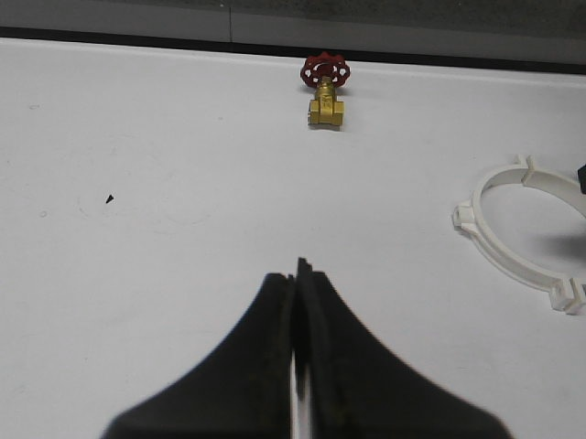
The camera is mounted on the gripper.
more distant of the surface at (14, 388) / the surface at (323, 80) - The surface at (323, 80).
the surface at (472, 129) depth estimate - 0.477 metres.
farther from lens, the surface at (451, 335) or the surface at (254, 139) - The surface at (254, 139).
